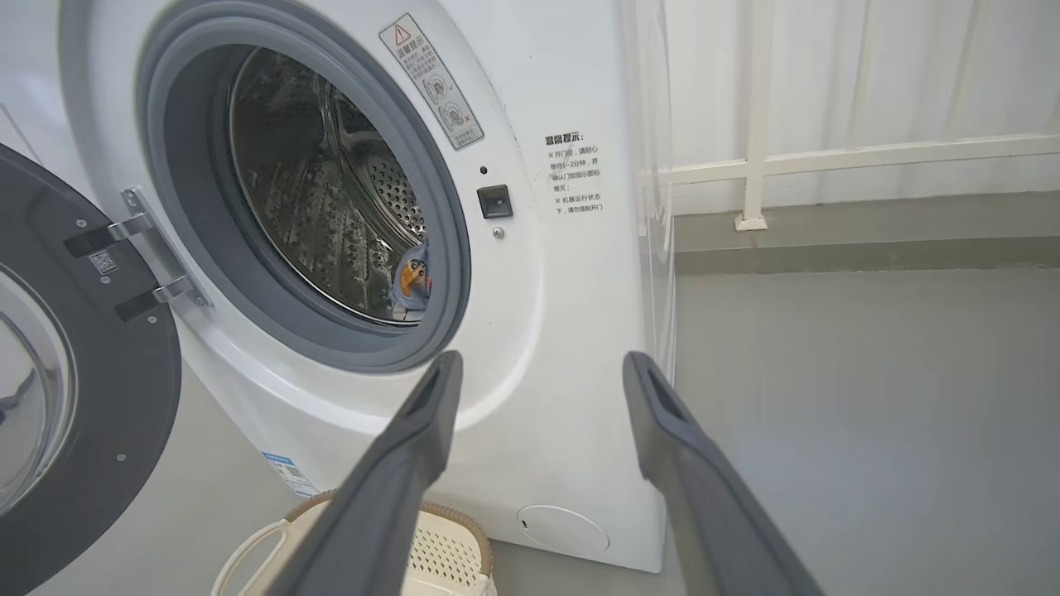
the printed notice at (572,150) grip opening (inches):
1
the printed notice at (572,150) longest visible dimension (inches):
2
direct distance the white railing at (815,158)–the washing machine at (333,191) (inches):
38
